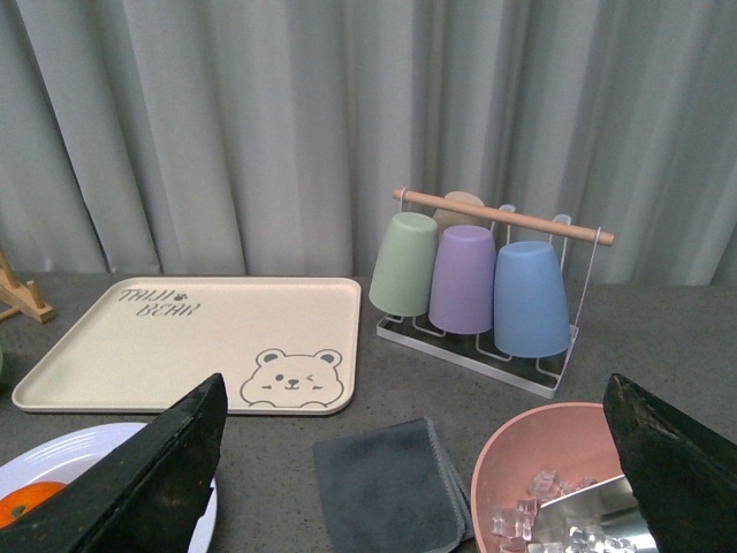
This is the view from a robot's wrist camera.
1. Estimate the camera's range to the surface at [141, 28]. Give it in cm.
approximately 54.3 centimetres
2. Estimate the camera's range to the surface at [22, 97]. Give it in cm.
approximately 60.1 centimetres
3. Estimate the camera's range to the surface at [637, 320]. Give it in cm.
approximately 63.0 centimetres
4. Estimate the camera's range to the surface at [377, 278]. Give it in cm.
approximately 55.6 centimetres
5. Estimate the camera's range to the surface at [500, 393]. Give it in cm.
approximately 51.0 centimetres
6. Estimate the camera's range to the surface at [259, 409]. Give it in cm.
approximately 48.3 centimetres
